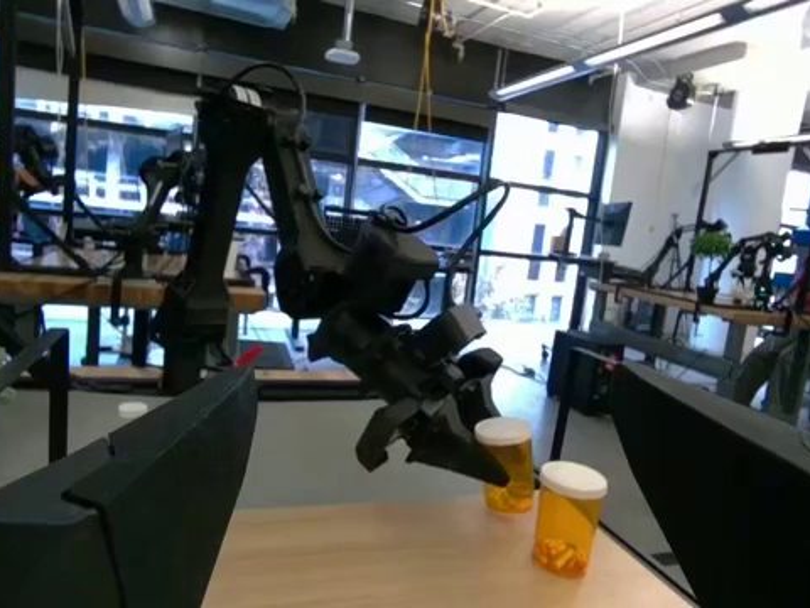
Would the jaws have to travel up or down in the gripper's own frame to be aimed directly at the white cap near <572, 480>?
Down
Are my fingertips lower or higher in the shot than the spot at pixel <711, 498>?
Higher
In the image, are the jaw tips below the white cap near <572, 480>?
No
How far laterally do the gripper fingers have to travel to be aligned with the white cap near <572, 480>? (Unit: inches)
Right 4.6in
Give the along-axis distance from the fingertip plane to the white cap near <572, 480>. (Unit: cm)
23.0cm
